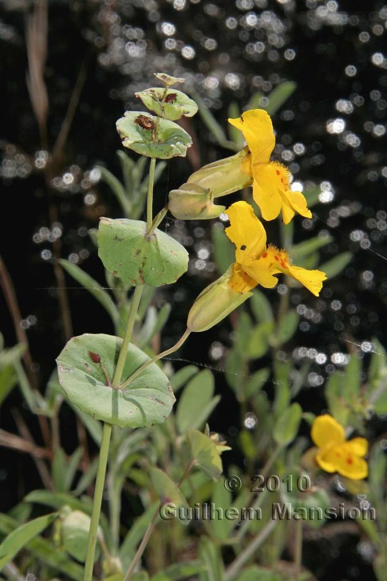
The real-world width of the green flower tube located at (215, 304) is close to 0.8 cm.
